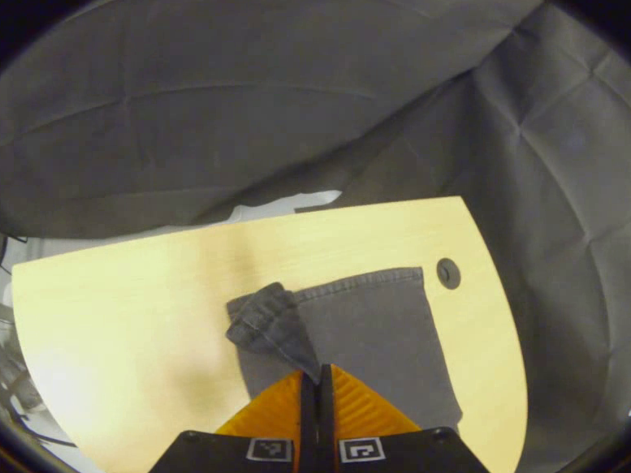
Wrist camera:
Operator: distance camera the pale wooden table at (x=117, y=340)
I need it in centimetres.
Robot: 19.7 centimetres
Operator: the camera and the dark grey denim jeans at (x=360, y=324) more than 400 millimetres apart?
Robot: No
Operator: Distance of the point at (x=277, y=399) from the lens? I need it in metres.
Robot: 0.092 metres
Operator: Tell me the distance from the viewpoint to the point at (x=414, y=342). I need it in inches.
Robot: 10.7 inches
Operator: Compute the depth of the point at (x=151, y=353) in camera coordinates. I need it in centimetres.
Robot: 20.1 centimetres
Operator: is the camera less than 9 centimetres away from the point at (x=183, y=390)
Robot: No
